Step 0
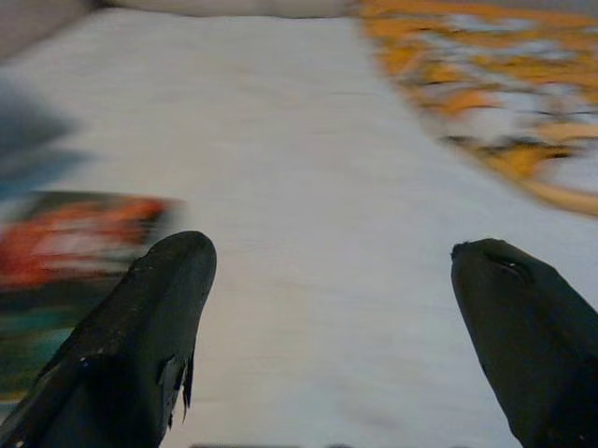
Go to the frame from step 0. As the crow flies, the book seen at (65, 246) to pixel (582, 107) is 757 millimeters.
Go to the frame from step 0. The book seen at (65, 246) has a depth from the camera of 326 millimeters.
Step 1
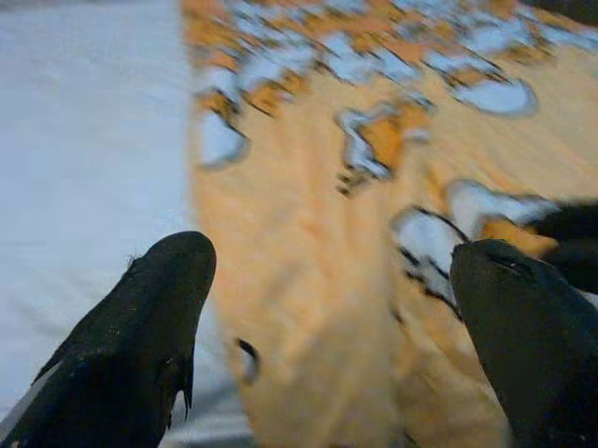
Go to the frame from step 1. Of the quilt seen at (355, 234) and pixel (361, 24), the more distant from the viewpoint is pixel (361, 24).
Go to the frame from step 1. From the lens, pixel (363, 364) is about 329 millimeters away.
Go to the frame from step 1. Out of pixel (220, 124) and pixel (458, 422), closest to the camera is pixel (458, 422).
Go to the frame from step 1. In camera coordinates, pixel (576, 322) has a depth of 64 millimeters.
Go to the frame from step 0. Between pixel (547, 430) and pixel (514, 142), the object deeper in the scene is pixel (514, 142).
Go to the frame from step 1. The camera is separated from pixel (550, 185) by 424 millimeters.
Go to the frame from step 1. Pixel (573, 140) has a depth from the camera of 489 millimeters.
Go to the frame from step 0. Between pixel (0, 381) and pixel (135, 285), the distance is 254 millimeters.
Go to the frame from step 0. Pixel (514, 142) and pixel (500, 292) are 469 millimeters apart.
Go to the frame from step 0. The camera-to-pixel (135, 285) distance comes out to 71 millimeters.
